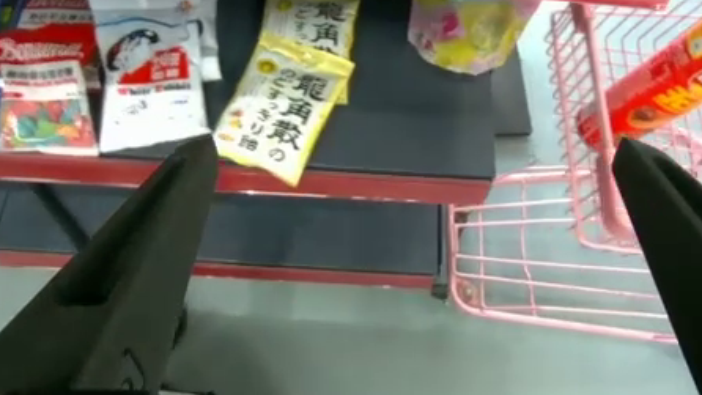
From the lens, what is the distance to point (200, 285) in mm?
1123

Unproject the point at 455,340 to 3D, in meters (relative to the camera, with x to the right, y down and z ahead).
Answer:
(0.227, 0.310, 1.119)

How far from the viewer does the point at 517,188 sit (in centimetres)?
120.0

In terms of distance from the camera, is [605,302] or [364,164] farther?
[605,302]

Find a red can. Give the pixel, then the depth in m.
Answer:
(691,62), 0.445 m

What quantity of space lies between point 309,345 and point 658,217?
1.06 m

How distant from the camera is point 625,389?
1.11m

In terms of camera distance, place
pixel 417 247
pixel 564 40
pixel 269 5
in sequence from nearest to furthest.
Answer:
pixel 564 40, pixel 269 5, pixel 417 247

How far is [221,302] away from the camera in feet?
3.66

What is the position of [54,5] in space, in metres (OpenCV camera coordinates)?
(-0.404, -0.263, 0.707)

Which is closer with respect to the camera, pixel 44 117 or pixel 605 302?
pixel 44 117

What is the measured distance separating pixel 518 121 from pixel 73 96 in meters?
0.97

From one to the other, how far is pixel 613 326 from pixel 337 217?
652 millimetres

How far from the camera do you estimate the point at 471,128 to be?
702 mm

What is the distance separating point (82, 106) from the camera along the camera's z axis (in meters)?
0.66

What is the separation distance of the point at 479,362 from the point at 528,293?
0.18 metres

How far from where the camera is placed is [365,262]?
104.5 cm

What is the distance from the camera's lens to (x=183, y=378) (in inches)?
42.60
